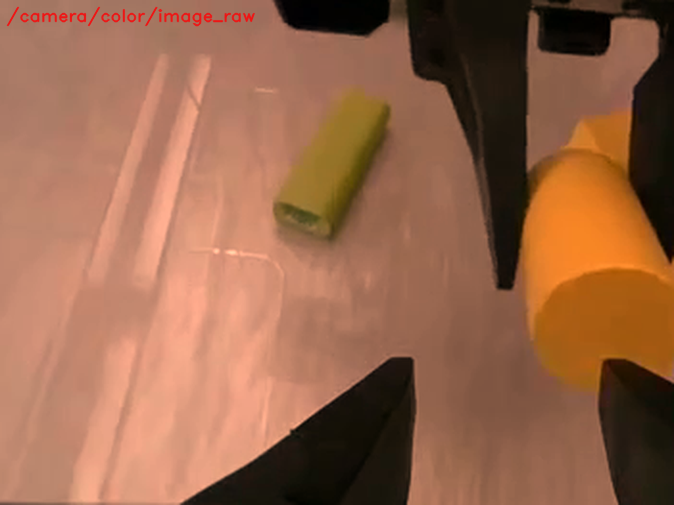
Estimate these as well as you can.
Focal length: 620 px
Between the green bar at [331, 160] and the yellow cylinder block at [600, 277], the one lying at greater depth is the green bar.
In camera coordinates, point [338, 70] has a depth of 0.328 m.
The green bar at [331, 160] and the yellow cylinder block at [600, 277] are 0.180 m apart.
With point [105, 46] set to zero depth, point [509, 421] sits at -0.095 m.
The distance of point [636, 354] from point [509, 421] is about 0.128 m.
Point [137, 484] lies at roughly 0.212 m from the camera.
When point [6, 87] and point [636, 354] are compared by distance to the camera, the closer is point [636, 354].
